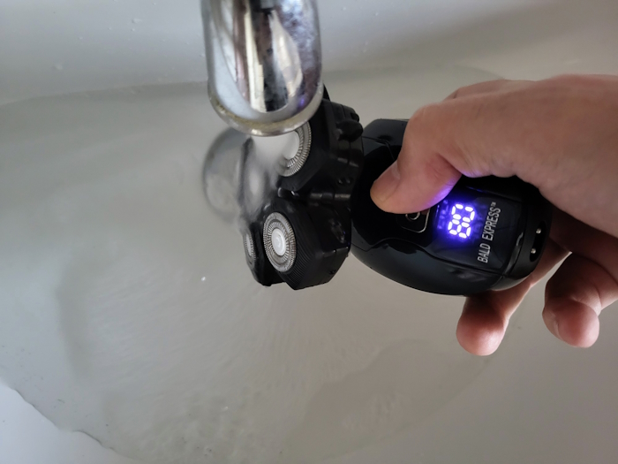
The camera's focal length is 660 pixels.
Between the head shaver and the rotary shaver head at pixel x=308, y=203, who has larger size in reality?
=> The head shaver.
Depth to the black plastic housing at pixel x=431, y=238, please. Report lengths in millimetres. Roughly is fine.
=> About 244 millimeters.
